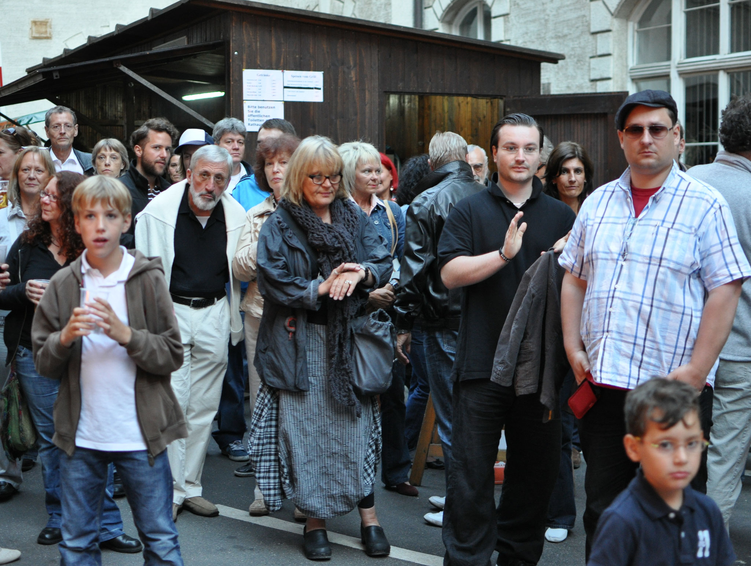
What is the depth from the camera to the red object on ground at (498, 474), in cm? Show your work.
Edges: (500, 461), (497, 484)
Real size across the view ≈ 14.6 cm
Size in pixels = √((500 − 497)² + (484 − 461)²) = 23 px
Focal length ≈ 830 px
Depth = focal length × real size / size in pixels = 830 × 14.6 / 23 = 526.9 cm
